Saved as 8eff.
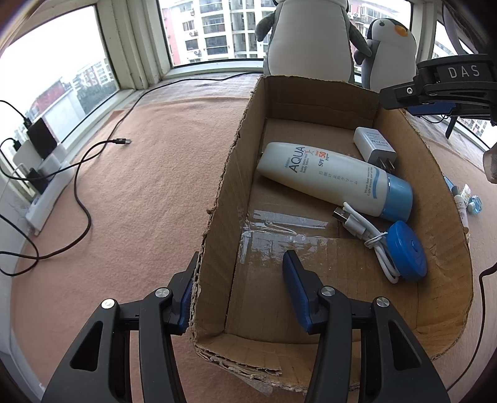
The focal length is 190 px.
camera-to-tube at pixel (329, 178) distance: 13.9 cm
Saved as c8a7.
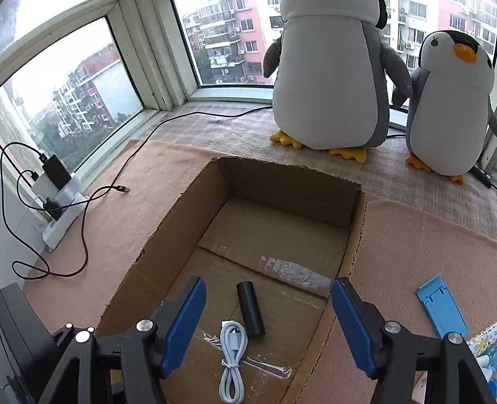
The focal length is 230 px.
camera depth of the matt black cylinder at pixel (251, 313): 17.9 cm
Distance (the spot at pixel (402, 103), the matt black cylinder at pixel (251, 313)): 31.4 cm
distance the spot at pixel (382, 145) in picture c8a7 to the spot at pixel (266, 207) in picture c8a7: 21.4 cm
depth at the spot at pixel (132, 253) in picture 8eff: 13.9 cm
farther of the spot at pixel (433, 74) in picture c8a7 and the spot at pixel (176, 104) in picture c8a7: the spot at pixel (176, 104) in picture c8a7
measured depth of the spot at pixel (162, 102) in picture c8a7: 53.0 cm
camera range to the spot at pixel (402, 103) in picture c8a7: 24.0 cm
